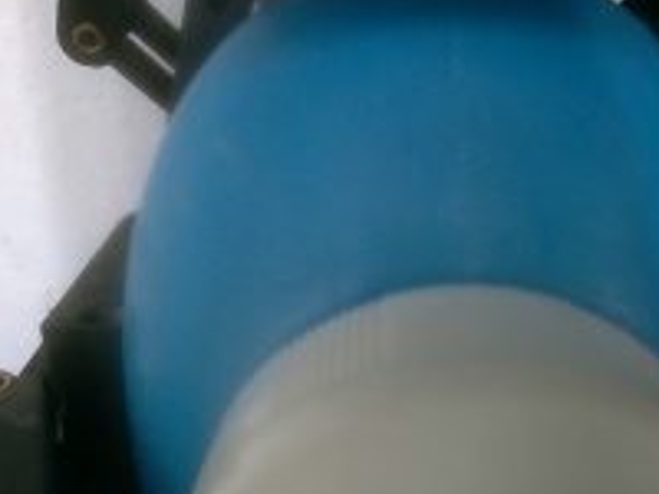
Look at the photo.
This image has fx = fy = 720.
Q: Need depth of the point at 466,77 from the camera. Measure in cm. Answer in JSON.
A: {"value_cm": 7.8}
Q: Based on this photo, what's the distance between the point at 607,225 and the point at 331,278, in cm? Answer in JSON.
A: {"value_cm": 3.0}
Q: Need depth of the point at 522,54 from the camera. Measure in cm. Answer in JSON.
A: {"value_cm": 7.9}
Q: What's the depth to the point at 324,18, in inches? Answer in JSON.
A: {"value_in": 3.3}
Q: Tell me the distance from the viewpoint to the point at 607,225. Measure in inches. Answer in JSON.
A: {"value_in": 3.0}
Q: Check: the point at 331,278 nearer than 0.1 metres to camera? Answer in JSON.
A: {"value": true}
